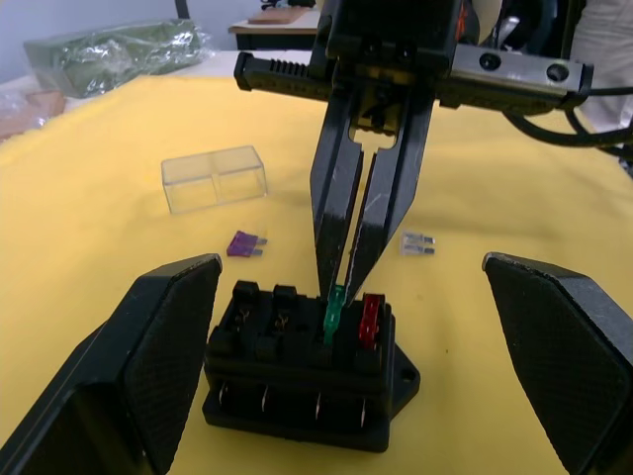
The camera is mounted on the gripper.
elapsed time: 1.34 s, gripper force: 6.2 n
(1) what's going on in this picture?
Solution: black gripper jaws hold a green fuse at a black fuse box on a yellow surface, with a red fuse already in the box and a purple fuse, a pale fuse and a clear plastic cover lying nearby.
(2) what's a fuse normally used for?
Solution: it protects an electrical circuit by breaking it when too much current flows.
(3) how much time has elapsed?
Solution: 1.34 s
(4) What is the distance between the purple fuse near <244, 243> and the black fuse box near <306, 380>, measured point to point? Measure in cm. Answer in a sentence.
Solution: In the real scene, the purple fuse near <244, 243> and the black fuse box near <306, 380> are separated by 10.9 centimetres, point to point.
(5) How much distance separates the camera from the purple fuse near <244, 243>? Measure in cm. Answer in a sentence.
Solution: The distance between the lens and the purple fuse near <244, 243> is 21.8 centimetres.
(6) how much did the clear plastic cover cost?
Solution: i can't tell its price from the photo.
